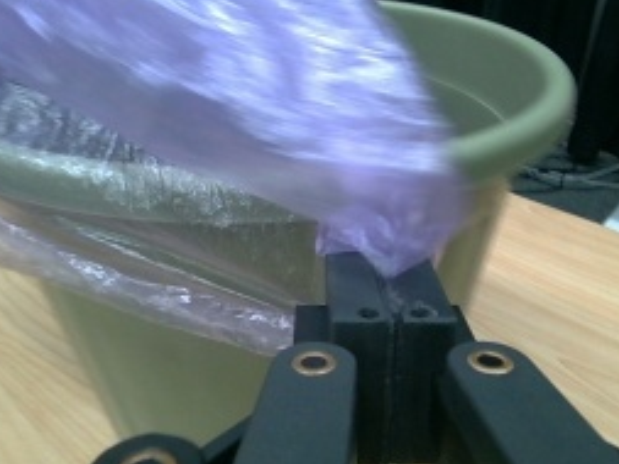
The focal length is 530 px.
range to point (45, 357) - 335mm
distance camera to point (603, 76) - 1809mm
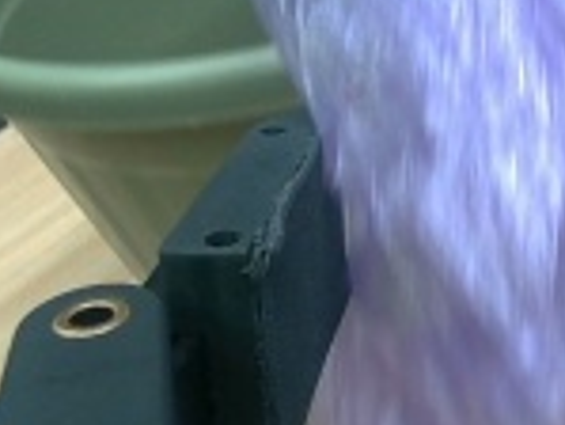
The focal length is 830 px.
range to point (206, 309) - 79mm
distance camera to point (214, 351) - 80mm
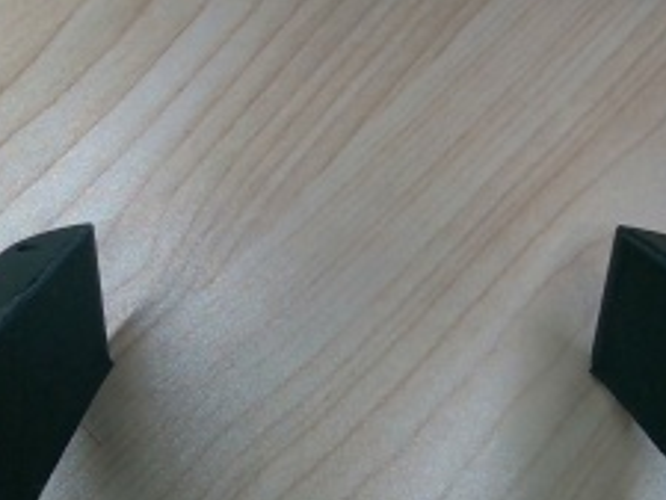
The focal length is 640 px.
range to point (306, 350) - 105mm
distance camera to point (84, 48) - 133mm
